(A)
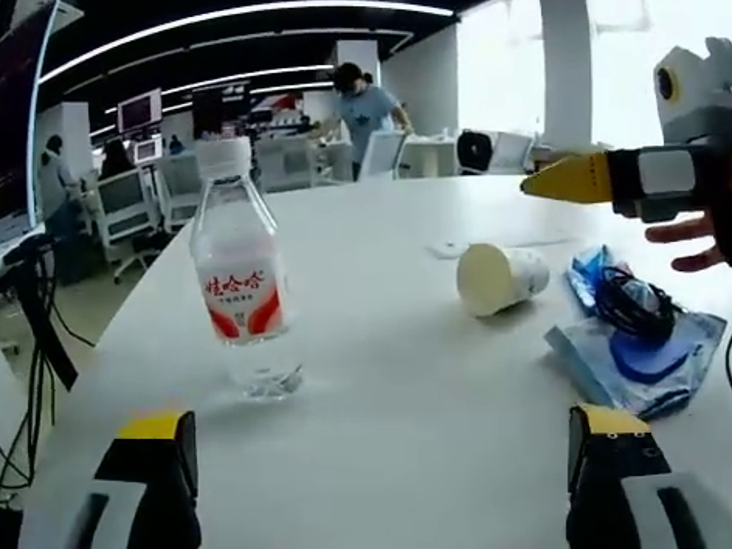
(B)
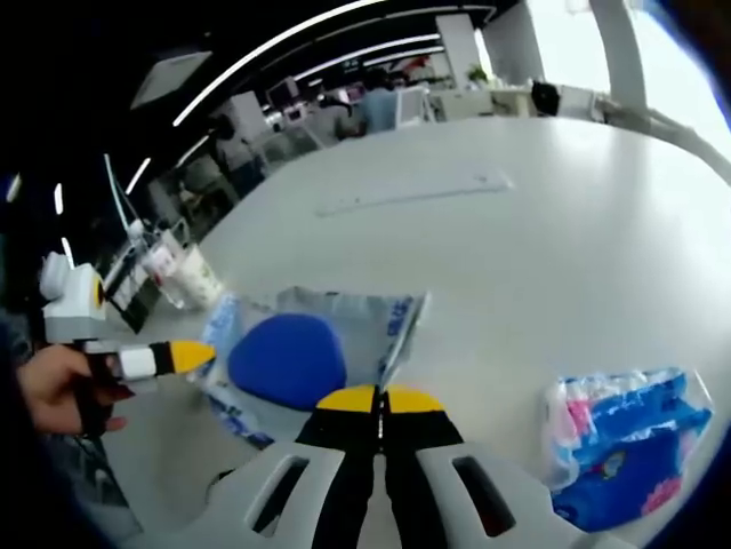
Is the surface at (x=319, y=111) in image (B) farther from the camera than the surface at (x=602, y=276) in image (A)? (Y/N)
Y
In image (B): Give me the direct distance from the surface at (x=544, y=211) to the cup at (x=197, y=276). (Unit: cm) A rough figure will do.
46
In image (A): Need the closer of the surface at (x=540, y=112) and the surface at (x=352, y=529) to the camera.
surface at (x=352, y=529)
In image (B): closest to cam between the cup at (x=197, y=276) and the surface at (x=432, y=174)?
cup at (x=197, y=276)
